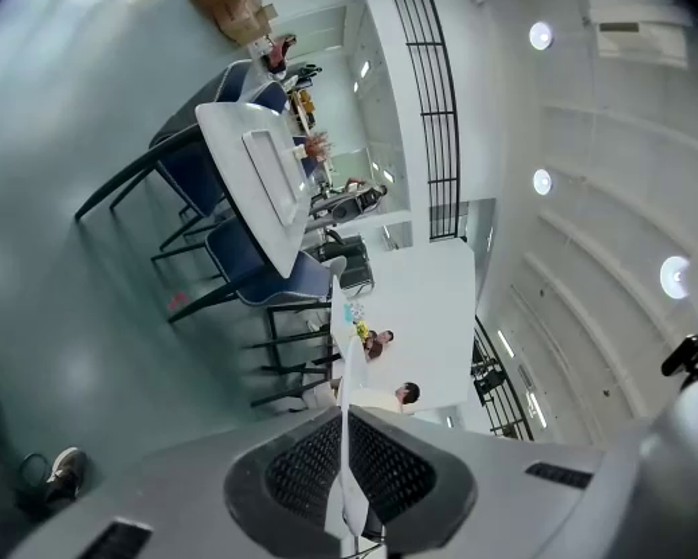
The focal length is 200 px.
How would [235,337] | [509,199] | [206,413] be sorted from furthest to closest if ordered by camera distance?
[509,199] > [235,337] > [206,413]

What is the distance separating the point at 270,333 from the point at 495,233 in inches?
240.98

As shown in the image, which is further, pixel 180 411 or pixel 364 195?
pixel 364 195

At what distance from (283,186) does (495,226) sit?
6040 mm

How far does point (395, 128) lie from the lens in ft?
13.033

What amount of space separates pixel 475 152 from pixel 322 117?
449.9 centimetres

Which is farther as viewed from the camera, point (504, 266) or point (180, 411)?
point (504, 266)

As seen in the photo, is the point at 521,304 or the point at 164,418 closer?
the point at 164,418

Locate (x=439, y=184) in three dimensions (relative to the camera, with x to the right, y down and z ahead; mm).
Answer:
(2167, -2312, 4548)

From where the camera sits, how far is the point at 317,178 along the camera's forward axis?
6.012 metres

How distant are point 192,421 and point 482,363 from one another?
214.22 inches

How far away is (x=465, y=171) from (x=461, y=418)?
5501 millimetres

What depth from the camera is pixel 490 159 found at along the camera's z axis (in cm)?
406.2

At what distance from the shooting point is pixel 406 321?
11.482ft

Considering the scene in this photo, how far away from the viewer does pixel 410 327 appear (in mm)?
3411

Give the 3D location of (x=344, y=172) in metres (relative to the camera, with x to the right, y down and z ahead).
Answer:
(-0.136, -3.588, 6.514)

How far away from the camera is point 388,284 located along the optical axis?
425.4 cm

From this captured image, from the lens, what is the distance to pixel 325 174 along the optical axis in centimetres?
597.7

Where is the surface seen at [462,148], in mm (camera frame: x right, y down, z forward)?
(2566, -3036, 3988)

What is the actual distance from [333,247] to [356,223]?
1020 millimetres

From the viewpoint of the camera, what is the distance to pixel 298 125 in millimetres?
5022

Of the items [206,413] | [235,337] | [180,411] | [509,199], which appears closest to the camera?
[180,411]

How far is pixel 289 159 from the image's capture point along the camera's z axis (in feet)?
3.721
